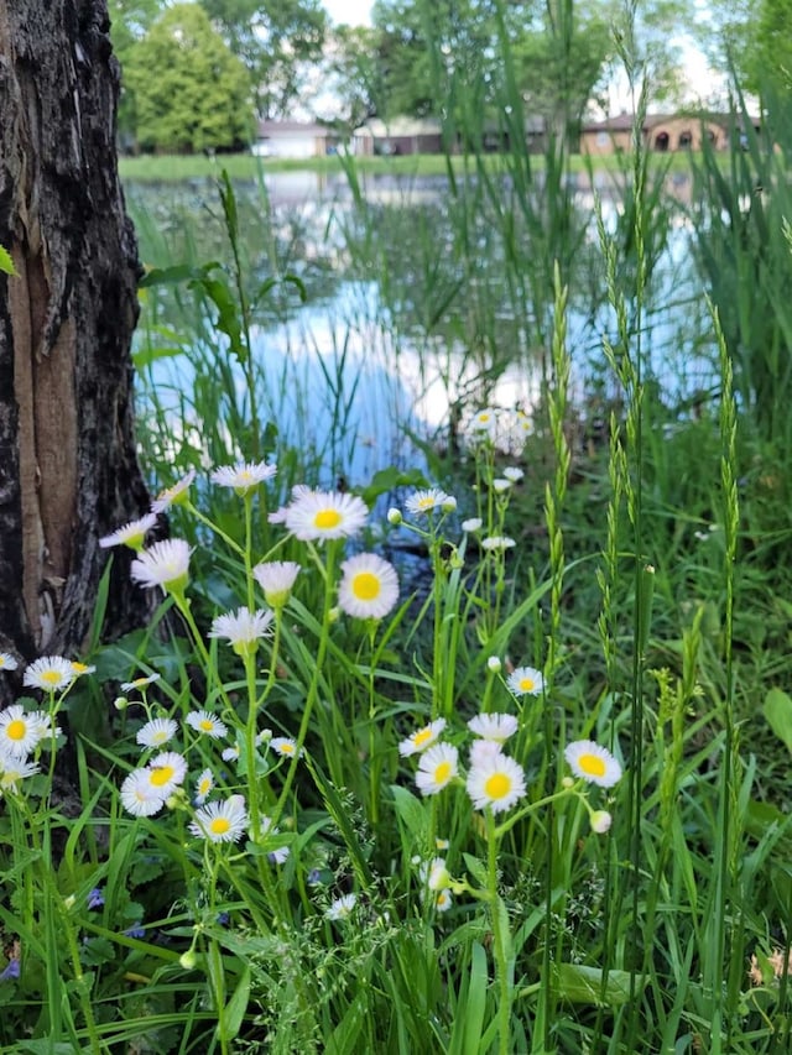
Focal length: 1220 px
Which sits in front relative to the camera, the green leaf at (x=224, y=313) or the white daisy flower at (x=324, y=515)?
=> The white daisy flower.
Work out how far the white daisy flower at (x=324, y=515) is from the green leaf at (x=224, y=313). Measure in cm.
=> Roughly 23.0 cm.
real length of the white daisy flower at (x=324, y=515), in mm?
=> Roughly 25 mm.
